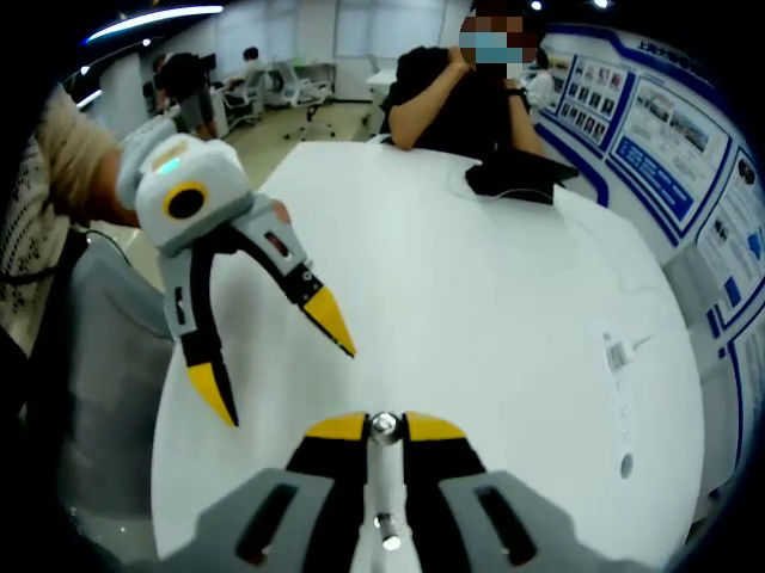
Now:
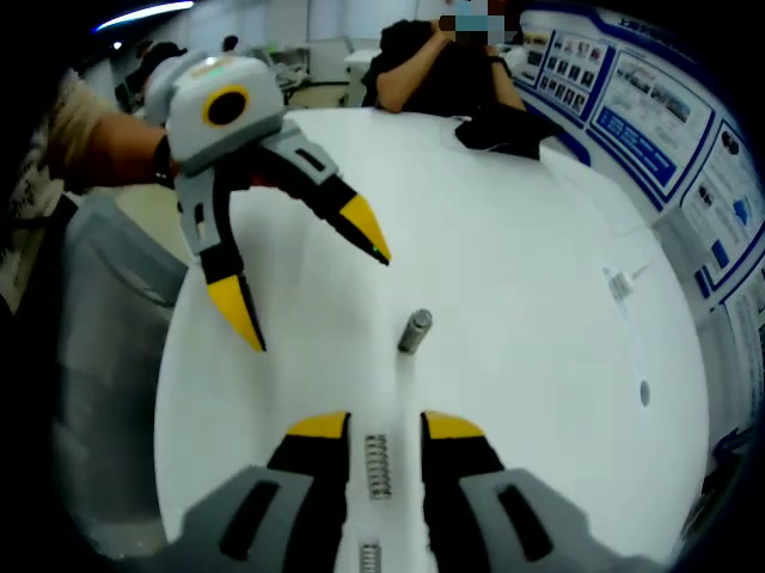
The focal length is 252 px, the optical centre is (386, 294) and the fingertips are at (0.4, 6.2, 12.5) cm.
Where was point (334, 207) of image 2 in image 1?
[300, 298]
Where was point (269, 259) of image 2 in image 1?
[257, 318]
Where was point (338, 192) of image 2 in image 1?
[304, 285]
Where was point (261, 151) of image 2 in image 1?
[233, 231]
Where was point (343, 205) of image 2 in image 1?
[307, 300]
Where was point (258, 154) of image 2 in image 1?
[231, 235]
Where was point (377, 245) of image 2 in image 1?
[340, 340]
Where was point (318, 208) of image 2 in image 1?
[289, 293]
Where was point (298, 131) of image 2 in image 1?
[268, 210]
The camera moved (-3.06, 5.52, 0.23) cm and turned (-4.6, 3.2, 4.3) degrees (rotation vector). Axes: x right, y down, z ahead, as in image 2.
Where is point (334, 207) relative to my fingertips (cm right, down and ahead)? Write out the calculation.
Same point in image 1: (300, 298)
Lens distortion: too large to triangulate
Depth by eye: about 14.8 cm
Right of the camera: about -3.3 cm
Down from the camera: about -5.5 cm
From the fingertips = (right, down, depth) - fingertips = (-3.3, -5.5, 14.8) - (0.4, 6.2, 12.5) = (-3.7, -11.7, 2.3) cm
Between the fingers? no
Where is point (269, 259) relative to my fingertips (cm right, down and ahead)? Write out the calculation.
Same point in image 1: (257, 318)
Lens distortion: too large to triangulate
Depth by eye: about 23.4 cm
Right of the camera: about -11.9 cm
Down from the camera: about -3.6 cm
From the fingertips = (right, down, depth) - fingertips = (-11.9, -3.6, 23.4) - (0.4, 6.2, 12.5) = (-12.3, -9.8, 10.9) cm
Between the fingers? no
